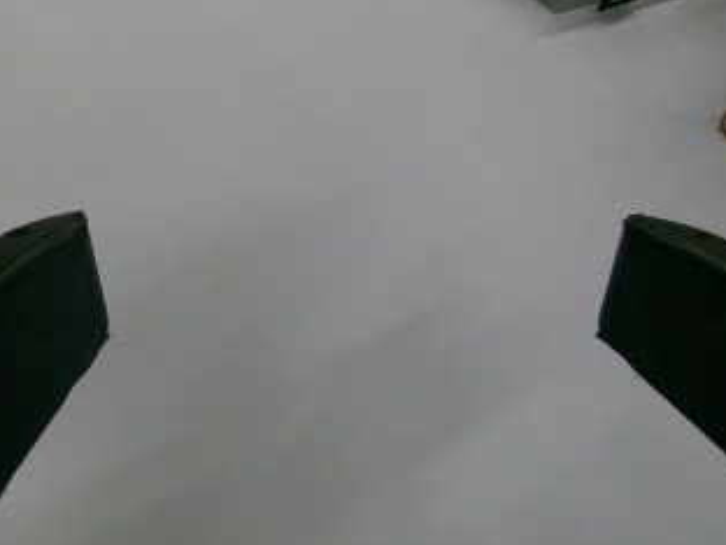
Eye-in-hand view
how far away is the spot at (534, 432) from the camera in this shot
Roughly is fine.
0.17 meters
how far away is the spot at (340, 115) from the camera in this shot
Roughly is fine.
0.24 meters
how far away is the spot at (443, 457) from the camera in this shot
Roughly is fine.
0.16 meters
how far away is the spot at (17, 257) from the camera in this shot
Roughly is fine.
0.06 meters
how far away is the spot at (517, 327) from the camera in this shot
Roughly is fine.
0.19 meters
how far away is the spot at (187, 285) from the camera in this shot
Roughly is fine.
0.18 meters
